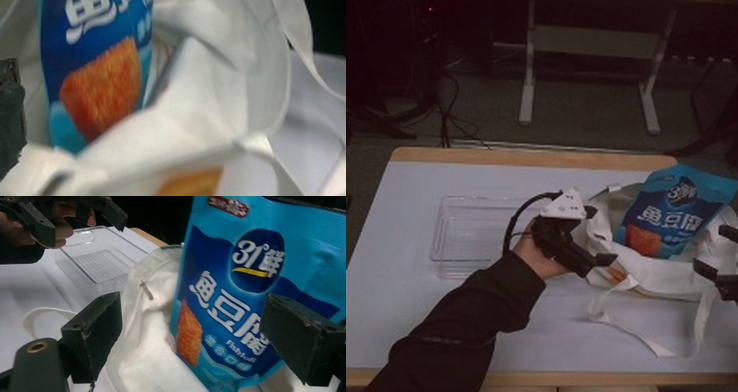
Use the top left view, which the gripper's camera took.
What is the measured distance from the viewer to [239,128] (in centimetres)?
26.3

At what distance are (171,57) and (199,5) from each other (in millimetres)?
62

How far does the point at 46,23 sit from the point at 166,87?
112 mm

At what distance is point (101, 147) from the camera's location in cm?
23.3

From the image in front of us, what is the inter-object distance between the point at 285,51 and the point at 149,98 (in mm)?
118

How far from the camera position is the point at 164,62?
33.6 centimetres

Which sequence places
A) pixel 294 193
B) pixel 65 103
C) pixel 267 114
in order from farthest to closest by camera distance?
1. pixel 267 114
2. pixel 65 103
3. pixel 294 193

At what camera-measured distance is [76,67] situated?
0.214m

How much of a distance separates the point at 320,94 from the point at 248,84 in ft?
0.370

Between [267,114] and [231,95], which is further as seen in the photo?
[231,95]

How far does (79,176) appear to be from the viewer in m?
0.198

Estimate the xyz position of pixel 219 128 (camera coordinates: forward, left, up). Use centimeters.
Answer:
(25.4, -3.3, -2.2)

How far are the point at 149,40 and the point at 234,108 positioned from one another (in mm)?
91

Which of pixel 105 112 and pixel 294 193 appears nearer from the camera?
pixel 294 193

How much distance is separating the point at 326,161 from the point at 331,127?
0.148 ft

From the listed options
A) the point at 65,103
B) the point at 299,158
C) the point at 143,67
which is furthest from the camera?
the point at 299,158

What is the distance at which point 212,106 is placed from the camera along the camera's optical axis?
0.266 m

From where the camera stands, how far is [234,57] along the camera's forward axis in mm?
327

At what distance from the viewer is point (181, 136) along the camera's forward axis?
0.248m

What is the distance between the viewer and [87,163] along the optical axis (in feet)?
0.716

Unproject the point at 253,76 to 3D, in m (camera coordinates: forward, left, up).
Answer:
(0.318, -0.074, 0.020)

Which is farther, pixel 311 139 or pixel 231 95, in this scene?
pixel 311 139

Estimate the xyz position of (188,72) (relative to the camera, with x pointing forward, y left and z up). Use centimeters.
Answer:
(28.4, -1.3, 2.2)
